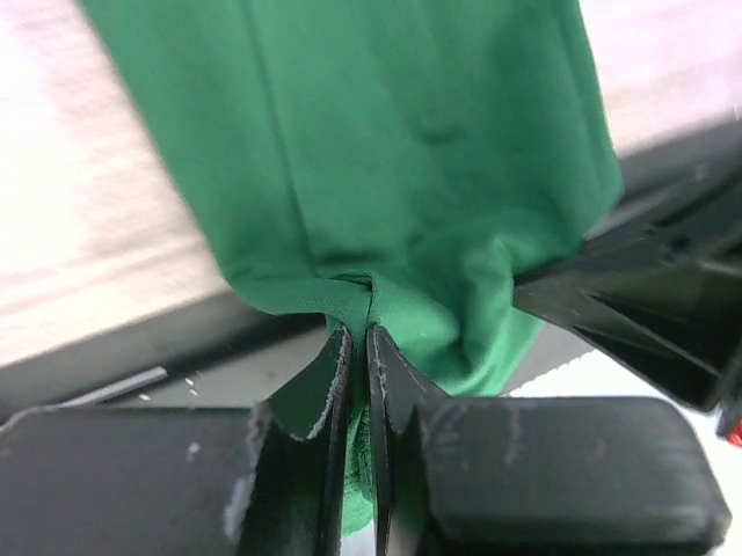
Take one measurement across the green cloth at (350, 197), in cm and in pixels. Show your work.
Actual span: about 18.6 cm
Edges: (184, 197), (616, 197)
Span in the image = 616 - 184 = 432 px
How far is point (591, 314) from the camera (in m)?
0.17
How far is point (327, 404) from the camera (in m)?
0.09
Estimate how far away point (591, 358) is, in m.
0.34
